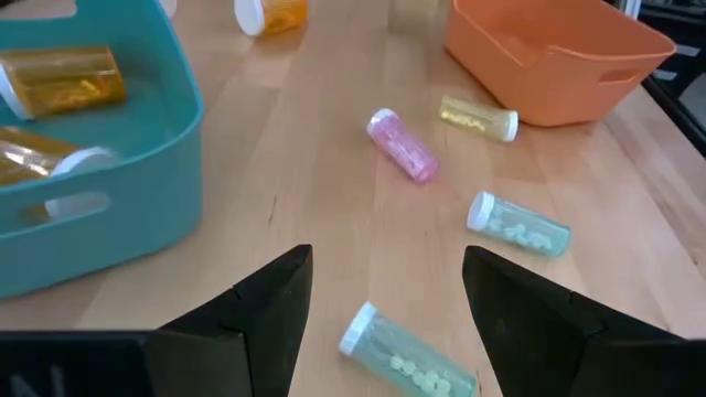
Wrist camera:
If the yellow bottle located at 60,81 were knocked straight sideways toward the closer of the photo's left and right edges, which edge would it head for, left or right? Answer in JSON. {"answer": "left"}
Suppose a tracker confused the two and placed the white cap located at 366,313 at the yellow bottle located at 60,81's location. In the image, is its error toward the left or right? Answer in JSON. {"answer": "left"}
